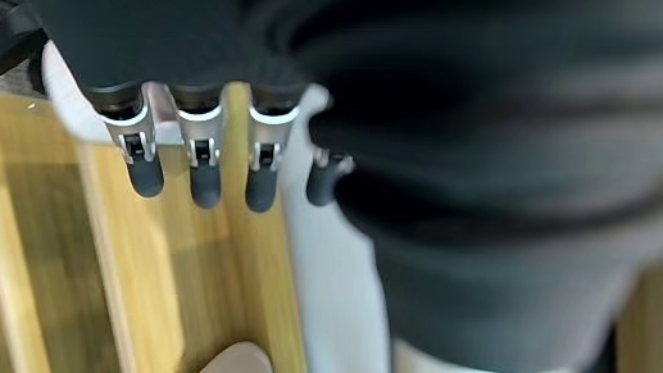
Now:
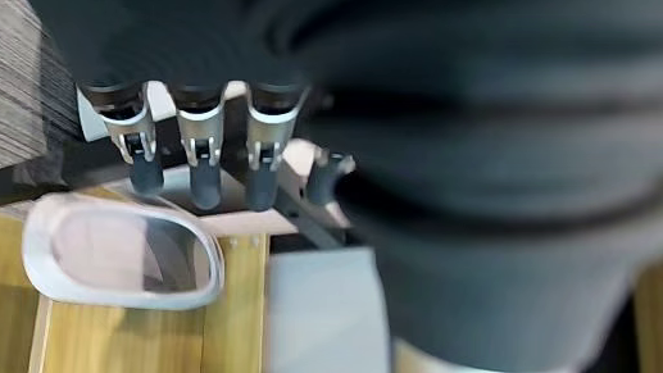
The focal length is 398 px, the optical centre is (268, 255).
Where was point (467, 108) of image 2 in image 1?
on the gripper
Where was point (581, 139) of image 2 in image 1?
on the gripper
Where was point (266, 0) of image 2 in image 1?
on the gripper
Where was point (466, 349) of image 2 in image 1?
on the gripper
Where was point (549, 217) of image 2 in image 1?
on the gripper
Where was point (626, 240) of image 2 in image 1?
on the gripper
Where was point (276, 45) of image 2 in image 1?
on the gripper
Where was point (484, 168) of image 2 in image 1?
on the gripper
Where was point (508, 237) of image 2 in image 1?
on the gripper
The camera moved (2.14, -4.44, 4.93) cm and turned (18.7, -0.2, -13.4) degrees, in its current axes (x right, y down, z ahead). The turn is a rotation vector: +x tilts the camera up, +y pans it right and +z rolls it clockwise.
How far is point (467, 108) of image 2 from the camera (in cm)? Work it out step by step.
In image 1: it moves with the camera, so can't triangulate
Depth by eye ≈ 5.2 cm
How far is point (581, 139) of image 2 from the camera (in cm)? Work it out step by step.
In image 1: it moves with the camera, so can't triangulate
Depth by eye ≈ 5.1 cm
